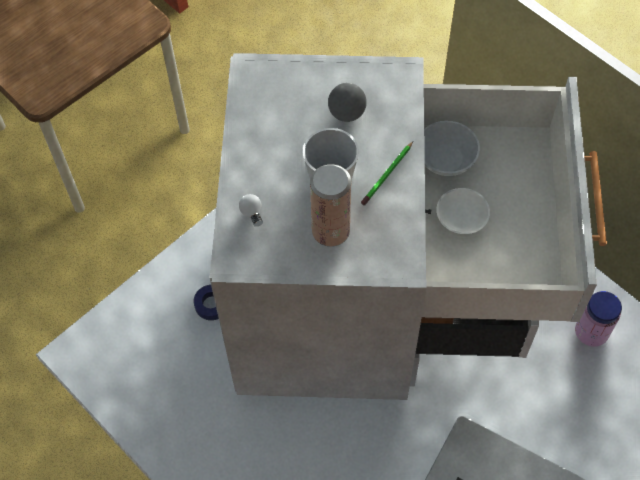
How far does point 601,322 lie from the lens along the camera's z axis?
1.779 meters

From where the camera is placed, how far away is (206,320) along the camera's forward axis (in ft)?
6.226

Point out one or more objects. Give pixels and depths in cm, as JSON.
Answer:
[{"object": "bowl", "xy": [463, 211], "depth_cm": 165.5}, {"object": "jar", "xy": [599, 319], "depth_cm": 177.4}]

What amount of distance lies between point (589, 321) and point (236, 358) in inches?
23.48

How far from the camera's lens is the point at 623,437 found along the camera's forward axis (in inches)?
70.30

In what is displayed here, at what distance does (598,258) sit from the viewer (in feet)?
8.045

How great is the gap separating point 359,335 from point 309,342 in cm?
8.2

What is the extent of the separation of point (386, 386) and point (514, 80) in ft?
2.640

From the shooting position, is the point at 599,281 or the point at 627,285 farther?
the point at 627,285

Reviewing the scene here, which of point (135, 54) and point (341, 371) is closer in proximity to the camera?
point (341, 371)

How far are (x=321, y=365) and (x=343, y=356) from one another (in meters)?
0.053

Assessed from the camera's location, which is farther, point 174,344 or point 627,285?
point 627,285

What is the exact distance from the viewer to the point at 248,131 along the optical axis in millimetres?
1571

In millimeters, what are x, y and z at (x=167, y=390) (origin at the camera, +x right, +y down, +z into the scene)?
(-262, 258, 1835)

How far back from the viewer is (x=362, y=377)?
173.9cm

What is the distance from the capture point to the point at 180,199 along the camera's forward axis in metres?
2.982

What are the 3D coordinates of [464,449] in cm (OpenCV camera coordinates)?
(23.9, 34.6, 176.6)

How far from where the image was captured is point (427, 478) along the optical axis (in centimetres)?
174.4
